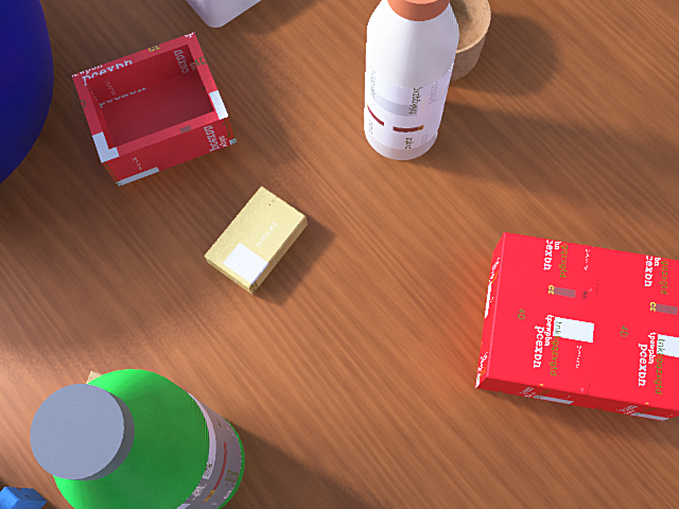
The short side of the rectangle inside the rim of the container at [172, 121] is 4.8 cm.
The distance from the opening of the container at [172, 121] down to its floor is 2.8 cm.
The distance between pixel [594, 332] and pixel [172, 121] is 27.6 cm.
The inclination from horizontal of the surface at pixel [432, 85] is 90°.
